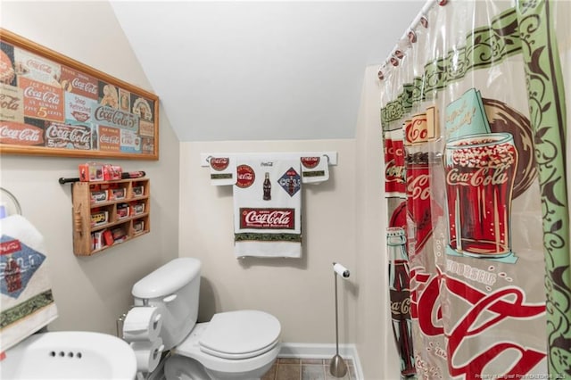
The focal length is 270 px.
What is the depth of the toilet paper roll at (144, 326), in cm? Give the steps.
Edge pixels: (123, 324), (161, 324)
Real size ~ 16.3 cm
Size in the image = 161 - 123 = 38 px
Depth = focal length * real size / size in the image = 270 * 16.3 / 38 = 115.8 cm
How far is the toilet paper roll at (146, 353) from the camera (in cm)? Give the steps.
Edge pixels: (147, 339), (147, 372)
Real size ~ 14.1 cm
Size in the image = 372 - 339 = 33 px
Depth = focal length * real size / size in the image = 270 * 14.1 / 33 = 115.4 cm
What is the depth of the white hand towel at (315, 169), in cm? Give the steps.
Edge pixels: (301, 168), (329, 168)
Real size ~ 19.0 cm
Size in the image = 329 - 301 = 28 px
Depth = focal length * real size / size in the image = 270 * 19.0 / 28 = 183.2 cm
